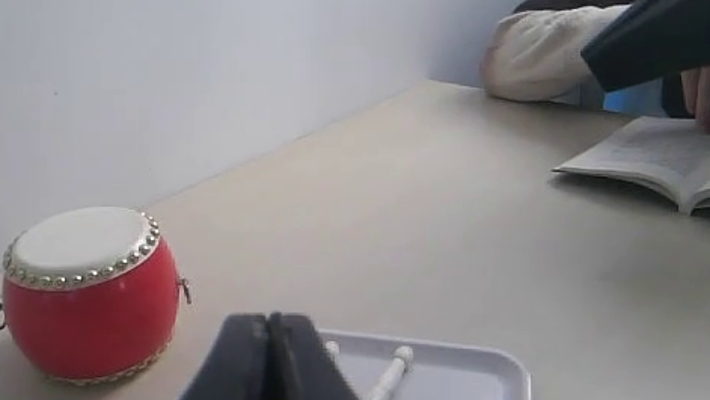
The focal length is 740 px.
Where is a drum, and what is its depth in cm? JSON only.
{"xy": [88, 290], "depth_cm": 53.4}
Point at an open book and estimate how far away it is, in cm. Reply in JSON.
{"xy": [676, 159], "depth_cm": 77.3}
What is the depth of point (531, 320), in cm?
59.9
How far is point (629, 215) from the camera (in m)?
0.735
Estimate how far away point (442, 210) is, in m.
0.787
